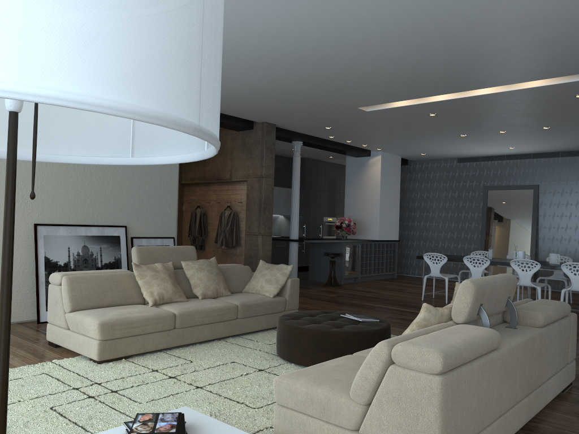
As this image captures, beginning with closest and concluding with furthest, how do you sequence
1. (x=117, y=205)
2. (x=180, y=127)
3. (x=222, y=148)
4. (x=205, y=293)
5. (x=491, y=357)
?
(x=180, y=127)
(x=491, y=357)
(x=205, y=293)
(x=117, y=205)
(x=222, y=148)

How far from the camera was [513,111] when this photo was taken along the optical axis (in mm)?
7314

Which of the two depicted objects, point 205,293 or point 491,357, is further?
point 205,293

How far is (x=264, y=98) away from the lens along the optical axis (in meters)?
7.09

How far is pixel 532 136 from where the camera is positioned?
9.20m

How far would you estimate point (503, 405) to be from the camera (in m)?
2.76

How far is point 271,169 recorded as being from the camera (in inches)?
348

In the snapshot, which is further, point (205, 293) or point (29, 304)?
point (29, 304)

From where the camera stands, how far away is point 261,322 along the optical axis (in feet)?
18.2

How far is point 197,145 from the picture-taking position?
1065 mm

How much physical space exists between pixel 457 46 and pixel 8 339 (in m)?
4.85

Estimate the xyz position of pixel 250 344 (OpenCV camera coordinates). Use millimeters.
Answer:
(-390, 1270, 4971)

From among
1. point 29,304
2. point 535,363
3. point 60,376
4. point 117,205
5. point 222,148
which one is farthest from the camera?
point 222,148

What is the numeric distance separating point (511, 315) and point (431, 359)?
1407 millimetres

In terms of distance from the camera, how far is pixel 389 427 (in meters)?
2.33

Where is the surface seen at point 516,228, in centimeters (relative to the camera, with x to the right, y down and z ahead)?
(508, 26, 1123)

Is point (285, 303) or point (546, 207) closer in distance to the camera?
point (285, 303)

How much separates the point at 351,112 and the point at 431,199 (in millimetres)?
5741

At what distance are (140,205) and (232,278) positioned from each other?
187cm

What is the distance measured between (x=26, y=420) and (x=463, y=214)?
10.9 m

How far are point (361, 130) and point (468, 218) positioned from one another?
443cm

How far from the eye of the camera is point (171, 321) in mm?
4641

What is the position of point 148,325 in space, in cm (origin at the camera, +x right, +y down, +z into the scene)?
(-125, 97, 446)
